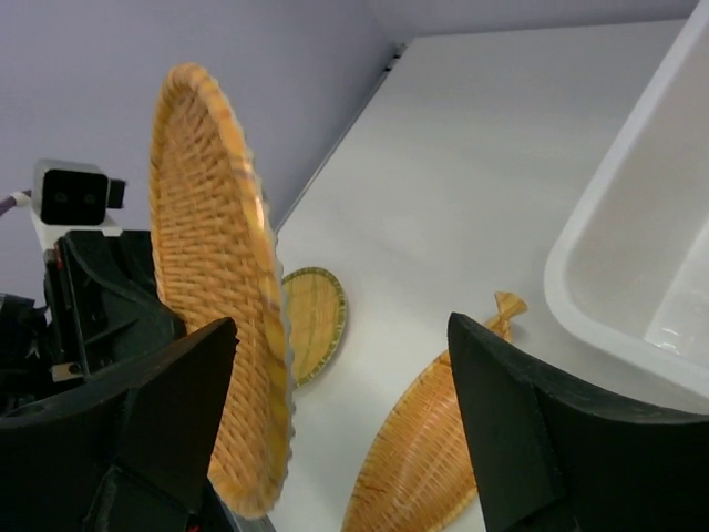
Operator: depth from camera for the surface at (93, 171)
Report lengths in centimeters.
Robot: 31.2 cm
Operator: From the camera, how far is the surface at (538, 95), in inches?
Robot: 20.8 in
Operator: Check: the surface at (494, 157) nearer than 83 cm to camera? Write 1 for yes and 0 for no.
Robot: 1
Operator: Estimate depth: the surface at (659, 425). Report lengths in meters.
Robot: 0.046 m
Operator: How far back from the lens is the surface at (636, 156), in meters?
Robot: 0.250 m
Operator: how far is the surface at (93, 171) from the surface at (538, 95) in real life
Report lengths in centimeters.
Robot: 48.5 cm
